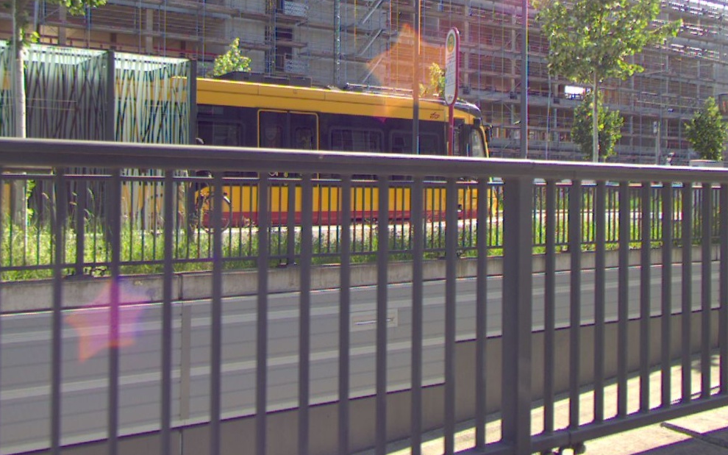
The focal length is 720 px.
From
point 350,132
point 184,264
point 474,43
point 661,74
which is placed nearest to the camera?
point 184,264

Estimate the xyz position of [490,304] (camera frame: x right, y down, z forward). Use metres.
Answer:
(1.70, 1.00, 10.24)

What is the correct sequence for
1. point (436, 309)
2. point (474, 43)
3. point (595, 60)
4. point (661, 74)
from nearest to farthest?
point (436, 309) → point (595, 60) → point (474, 43) → point (661, 74)

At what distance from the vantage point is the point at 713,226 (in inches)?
120

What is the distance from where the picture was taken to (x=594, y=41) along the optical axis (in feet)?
42.0

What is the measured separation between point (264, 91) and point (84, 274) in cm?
886

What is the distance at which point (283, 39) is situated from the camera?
4897cm

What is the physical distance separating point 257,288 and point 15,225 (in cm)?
278

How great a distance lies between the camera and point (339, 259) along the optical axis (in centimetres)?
888

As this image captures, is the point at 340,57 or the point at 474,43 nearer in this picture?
the point at 340,57

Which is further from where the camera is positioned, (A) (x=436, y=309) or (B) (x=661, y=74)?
(B) (x=661, y=74)

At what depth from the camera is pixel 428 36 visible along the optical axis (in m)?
56.5

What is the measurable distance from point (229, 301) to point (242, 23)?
43.2m

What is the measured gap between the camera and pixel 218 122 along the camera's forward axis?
17.1 metres

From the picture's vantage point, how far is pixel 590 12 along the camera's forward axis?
13.5m

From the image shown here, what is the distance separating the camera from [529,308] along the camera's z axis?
10.7 meters

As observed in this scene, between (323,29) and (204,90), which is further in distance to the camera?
(323,29)

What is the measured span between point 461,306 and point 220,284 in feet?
11.6

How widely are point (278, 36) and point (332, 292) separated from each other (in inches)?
1645

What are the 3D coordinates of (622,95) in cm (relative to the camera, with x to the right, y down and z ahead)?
(2499, -1246, 7266)

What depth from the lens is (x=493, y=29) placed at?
71.0 meters

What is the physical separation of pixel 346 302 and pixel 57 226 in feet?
11.4

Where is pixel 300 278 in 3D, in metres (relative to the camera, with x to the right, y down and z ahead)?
(-0.76, 0.57, 8.53)
